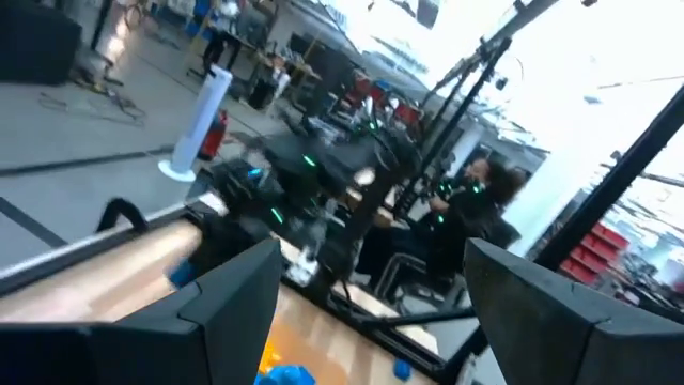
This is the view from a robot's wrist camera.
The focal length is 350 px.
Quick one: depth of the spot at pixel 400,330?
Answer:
86 centimeters from the camera.
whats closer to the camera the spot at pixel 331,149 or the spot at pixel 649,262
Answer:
The spot at pixel 331,149 is closer to the camera.
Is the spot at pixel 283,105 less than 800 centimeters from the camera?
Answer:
Yes.
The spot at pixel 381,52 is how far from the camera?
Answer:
Approximately 460 centimeters.
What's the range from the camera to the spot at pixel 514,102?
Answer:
440 centimeters or so.
